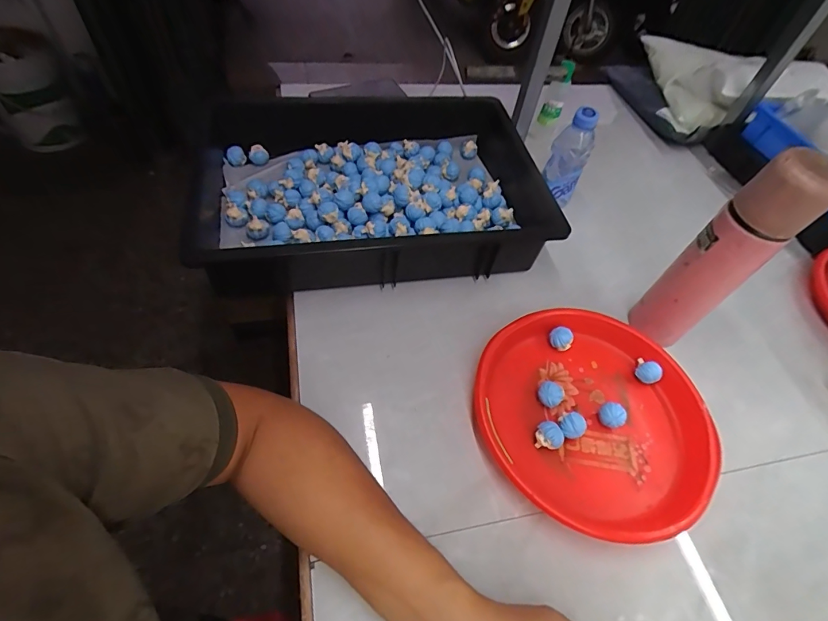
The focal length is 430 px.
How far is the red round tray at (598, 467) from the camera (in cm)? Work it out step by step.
Edges: (475, 425), (715, 426)
Physical size: about 26.7 cm
Size in the image = sqrt((715 - 475)^2 + (426 - 425)^2) = 240 px
Depth = focal length * physical size / size in the image = 430 * 26.7 / 240 = 47.8 cm
